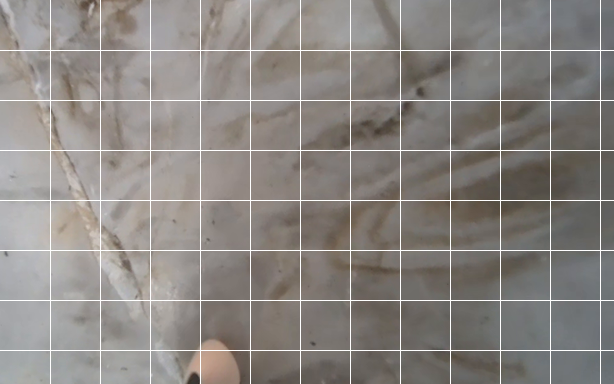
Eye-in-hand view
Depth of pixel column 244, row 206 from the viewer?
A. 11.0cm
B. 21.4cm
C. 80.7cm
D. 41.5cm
A.
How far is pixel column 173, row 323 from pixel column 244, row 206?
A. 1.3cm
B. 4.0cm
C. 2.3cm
B.
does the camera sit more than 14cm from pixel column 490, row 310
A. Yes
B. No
B.
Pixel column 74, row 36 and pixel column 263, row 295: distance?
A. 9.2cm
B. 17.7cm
A.
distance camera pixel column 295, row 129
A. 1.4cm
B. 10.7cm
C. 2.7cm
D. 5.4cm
B.
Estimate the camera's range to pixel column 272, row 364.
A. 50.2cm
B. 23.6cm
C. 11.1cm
C.
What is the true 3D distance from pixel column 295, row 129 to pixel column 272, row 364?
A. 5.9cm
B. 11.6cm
A.
